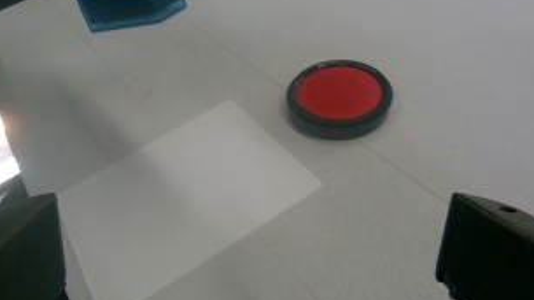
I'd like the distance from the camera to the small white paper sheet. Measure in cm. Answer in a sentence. The small white paper sheet has a depth from the camera of 24.2 centimeters.
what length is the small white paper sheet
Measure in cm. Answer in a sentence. At its longest, the small white paper sheet measures roughly 14.6 centimeters.
